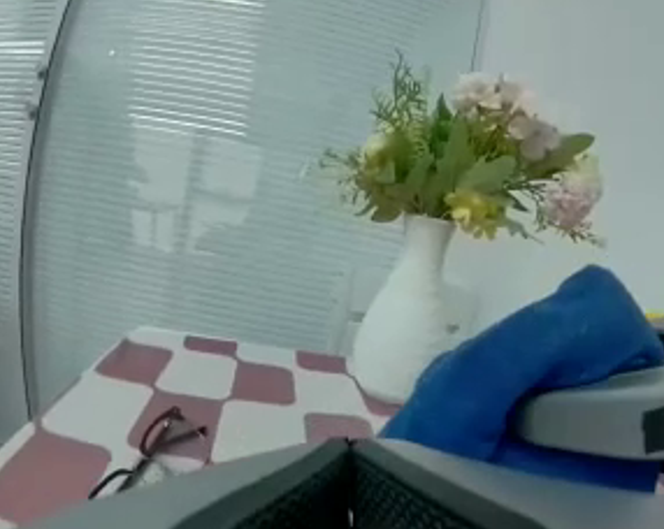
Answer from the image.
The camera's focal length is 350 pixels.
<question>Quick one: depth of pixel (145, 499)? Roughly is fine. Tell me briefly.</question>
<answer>From the lens, pixel (145, 499) is about 3 in away.</answer>
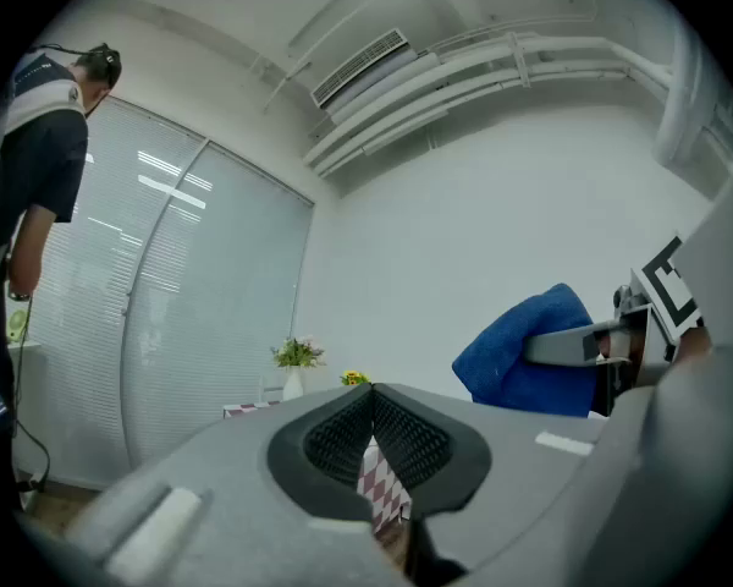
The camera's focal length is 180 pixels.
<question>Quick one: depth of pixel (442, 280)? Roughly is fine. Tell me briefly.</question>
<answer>From the lens, pixel (442, 280) is about 39 in away.</answer>
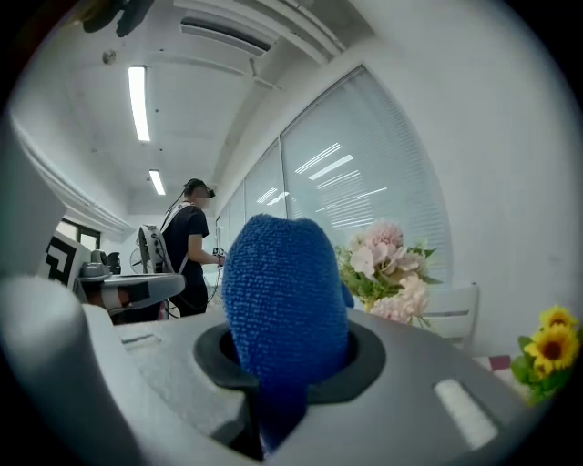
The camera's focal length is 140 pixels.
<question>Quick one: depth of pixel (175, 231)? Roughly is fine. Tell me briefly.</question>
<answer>From the lens, pixel (175, 231) is about 29 in away.</answer>
